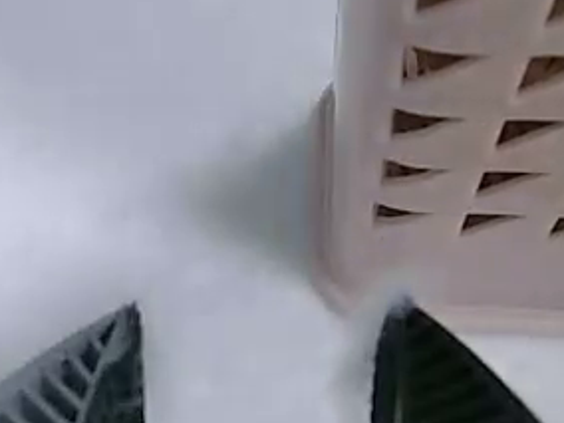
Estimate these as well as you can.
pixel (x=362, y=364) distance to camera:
0.202 m.
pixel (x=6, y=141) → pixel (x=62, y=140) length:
0.015 m.
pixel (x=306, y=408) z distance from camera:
0.198 m.
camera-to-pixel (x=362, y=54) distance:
0.126 m.
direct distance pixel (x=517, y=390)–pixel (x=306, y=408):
0.044 m.
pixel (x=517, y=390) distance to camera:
0.197 m.
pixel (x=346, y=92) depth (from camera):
0.140 m.
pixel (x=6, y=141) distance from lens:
0.231 m.
